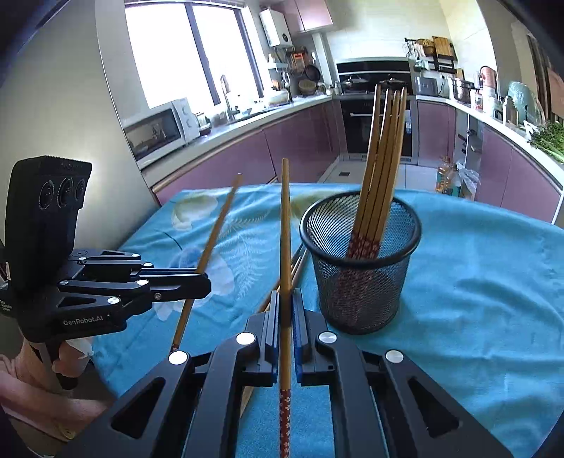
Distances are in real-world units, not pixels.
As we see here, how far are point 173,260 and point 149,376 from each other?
1.020 feet

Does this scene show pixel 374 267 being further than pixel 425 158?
No

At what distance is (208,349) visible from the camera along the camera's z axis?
0.196 meters

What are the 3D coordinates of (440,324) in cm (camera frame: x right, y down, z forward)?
(14.7, 7.6, 15.2)

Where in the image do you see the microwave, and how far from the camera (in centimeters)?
(155, 130), 74.5 centimeters

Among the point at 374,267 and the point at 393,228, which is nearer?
the point at 374,267

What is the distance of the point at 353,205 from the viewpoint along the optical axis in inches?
7.10

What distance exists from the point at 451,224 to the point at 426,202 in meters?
0.055

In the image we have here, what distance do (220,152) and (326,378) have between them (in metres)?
0.963

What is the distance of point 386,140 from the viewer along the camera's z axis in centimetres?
14.7

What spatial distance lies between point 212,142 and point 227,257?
718 millimetres

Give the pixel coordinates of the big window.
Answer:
(189,50)

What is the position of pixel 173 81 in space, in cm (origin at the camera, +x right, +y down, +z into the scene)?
(-83.1, -123.1, 113.0)

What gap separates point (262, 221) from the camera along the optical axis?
1.152 feet

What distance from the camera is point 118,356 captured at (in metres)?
0.194

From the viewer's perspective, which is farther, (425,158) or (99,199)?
(425,158)

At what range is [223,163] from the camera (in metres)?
0.895

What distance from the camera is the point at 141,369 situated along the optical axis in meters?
0.181

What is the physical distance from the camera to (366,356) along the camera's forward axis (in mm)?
71
